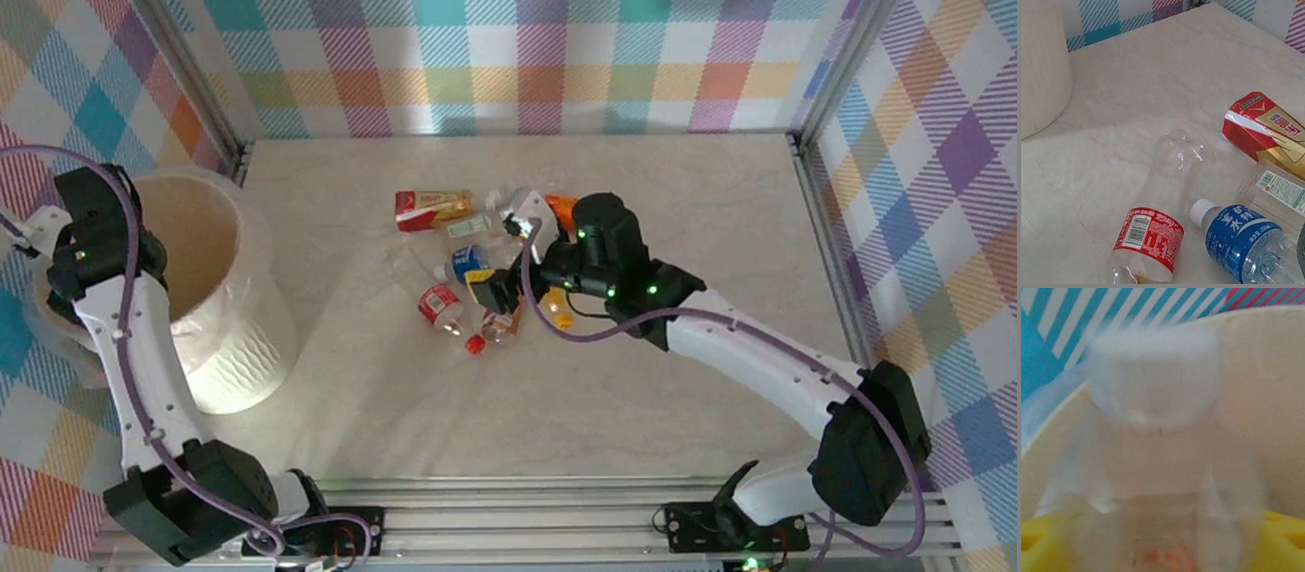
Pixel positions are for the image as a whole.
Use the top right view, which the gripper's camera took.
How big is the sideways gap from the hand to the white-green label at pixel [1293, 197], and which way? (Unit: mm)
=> right: 162 millimetres
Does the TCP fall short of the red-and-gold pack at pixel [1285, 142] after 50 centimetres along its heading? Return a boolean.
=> false
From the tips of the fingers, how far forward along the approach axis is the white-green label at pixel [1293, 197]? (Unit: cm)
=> roughly 19.1 centimetres
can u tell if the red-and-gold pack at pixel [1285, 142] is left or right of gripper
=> right
